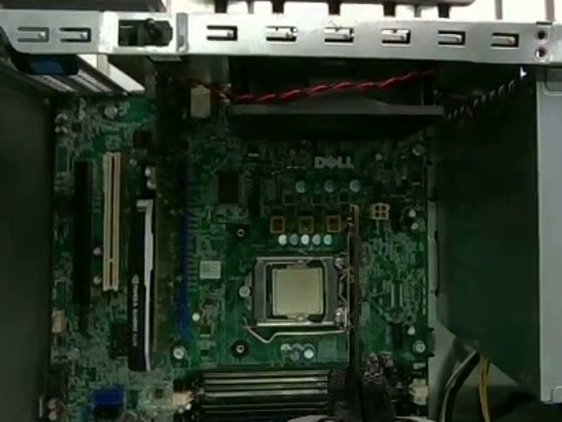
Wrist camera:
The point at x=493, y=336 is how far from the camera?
26.8 centimetres
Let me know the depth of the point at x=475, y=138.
29.0 centimetres
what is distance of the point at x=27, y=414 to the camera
33.1 centimetres
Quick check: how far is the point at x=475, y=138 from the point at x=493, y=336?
10.6 centimetres
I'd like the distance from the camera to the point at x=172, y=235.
31.6 centimetres
